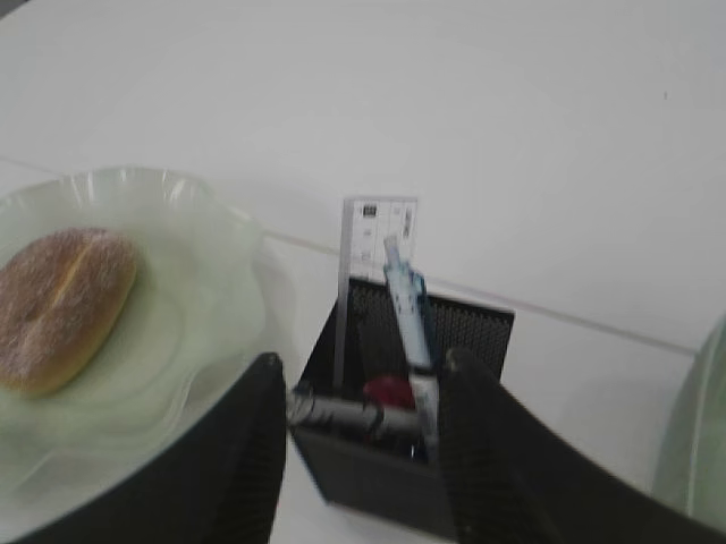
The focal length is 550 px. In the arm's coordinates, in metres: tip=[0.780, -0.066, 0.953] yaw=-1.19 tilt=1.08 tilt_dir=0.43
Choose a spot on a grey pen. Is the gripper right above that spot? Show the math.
Grey pen: pixel (353, 416)
Spot straight below the gripper: (386, 538)
Gap right in the picture ≈ -0.009 m
Gap up in the picture ≈ 0.024 m
Picture right, in the arm's axes = (cos(yaw), sin(yaw)) = (cos(-1.19), sin(-1.19)) = (0.372, -0.928)
Picture up, in the arm's axes = (-sin(yaw), cos(yaw)) = (0.928, 0.372)
Move = gap right * picture right + gap up * picture up = -0.009 * (0.372, -0.928) + 0.024 * (0.928, 0.372) = (0.019, 0.017) m
New position = tip + move = (0.780, -0.066) + (0.019, 0.017) = (0.799, -0.049) m
Distance to move = sqrt(0.019^2 + 0.017^2) = 0.025 m
Lined up (within 0.02 m)? 0.025 >= 0.02, so no
